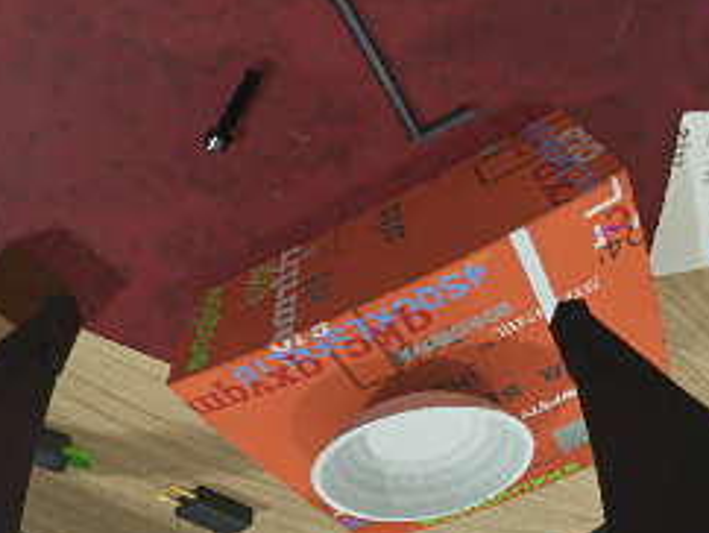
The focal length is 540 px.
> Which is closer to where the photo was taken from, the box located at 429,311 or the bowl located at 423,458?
the box
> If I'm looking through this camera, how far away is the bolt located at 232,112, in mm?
175 mm
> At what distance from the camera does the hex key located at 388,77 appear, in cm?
17.3 cm
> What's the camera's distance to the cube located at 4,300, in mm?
193 mm
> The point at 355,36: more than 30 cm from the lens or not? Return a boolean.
false
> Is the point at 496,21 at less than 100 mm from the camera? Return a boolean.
false
